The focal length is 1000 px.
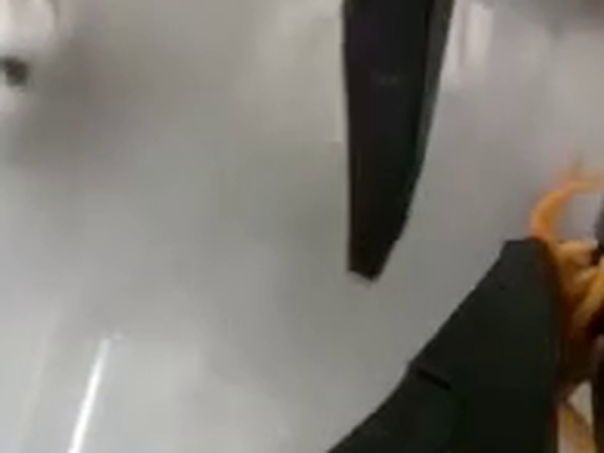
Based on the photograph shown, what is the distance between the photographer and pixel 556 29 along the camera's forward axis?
0.609ft

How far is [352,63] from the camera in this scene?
0.12 meters

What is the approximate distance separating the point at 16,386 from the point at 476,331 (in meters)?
0.08

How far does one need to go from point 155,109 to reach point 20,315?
0.132 ft

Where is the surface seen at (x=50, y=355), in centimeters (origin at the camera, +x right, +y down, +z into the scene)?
(-3.2, 1.6, 14.2)

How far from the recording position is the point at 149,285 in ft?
0.49

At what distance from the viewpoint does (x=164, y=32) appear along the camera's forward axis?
6.96 inches

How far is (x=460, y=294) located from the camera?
0.15m

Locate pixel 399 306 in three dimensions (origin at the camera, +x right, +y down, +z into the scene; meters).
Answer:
(0.015, 0.012, 0.149)

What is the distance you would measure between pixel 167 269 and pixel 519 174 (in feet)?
0.19

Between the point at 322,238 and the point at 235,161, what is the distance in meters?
0.02

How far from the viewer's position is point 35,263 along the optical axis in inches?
5.89

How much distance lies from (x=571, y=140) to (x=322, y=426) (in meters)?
0.07

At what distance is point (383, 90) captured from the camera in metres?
0.12

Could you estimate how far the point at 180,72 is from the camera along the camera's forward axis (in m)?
0.17

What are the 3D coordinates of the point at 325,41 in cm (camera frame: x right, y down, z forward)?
(0.4, -3.3, 17.9)

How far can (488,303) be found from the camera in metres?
0.09
